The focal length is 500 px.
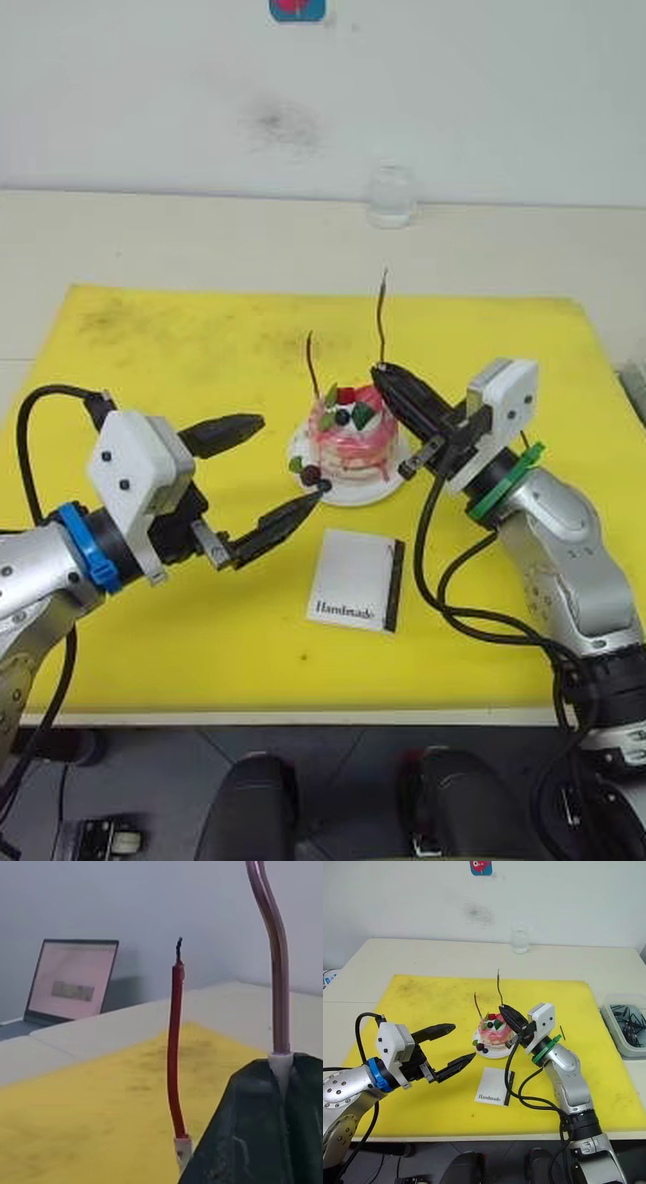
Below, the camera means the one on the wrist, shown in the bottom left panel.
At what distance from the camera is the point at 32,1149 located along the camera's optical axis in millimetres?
352

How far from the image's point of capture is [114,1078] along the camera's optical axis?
1.524 feet

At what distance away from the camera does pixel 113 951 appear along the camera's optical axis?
1.160 meters

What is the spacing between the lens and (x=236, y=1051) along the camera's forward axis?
495mm

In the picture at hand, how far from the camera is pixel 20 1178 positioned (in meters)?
0.318

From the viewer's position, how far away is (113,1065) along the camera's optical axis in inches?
19.50

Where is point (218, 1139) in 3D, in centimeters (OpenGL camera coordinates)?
(0.8, -1.6, -6.9)

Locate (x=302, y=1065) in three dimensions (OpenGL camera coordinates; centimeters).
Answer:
(2.5, -0.8, -8.6)

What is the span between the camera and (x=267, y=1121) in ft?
0.227

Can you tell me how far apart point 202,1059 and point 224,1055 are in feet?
0.075

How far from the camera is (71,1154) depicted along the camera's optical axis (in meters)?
0.338

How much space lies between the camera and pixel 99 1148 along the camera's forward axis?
0.342 meters

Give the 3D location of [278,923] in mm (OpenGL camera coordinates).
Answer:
(21, 18, -90)
